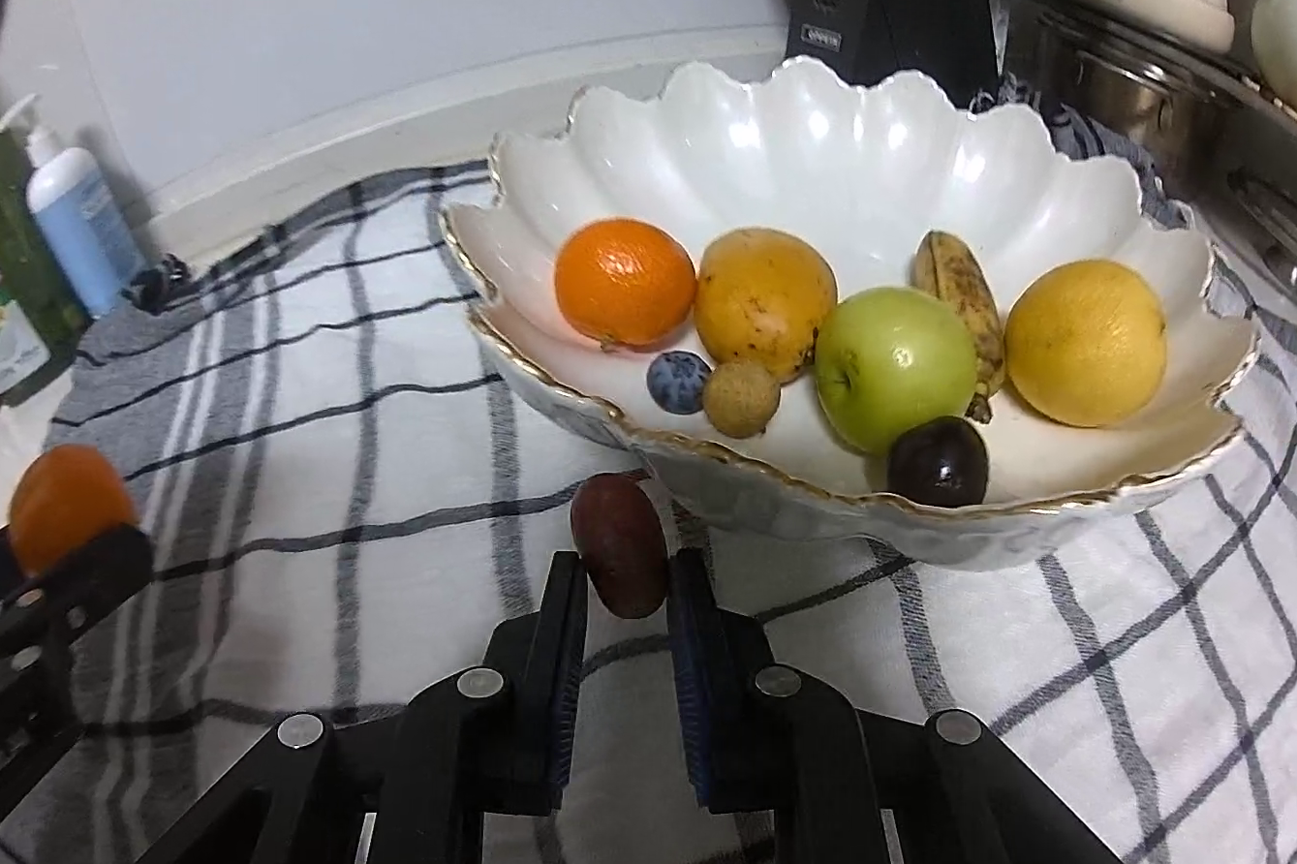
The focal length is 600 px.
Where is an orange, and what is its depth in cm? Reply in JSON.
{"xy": [624, 280], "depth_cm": 18.4}
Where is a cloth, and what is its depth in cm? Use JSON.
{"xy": [344, 490], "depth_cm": 19.4}
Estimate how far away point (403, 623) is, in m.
0.157
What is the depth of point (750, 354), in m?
0.179
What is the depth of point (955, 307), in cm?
17.9
